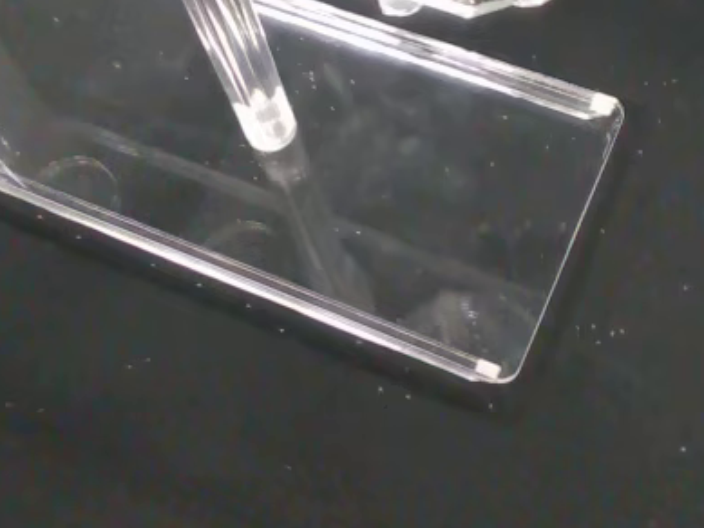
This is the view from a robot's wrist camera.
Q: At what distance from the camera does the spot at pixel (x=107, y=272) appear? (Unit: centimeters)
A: 33.7 cm
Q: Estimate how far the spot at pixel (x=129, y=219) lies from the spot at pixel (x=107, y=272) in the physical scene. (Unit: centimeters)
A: 1.8 cm
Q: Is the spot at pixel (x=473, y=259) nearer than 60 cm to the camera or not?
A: Yes
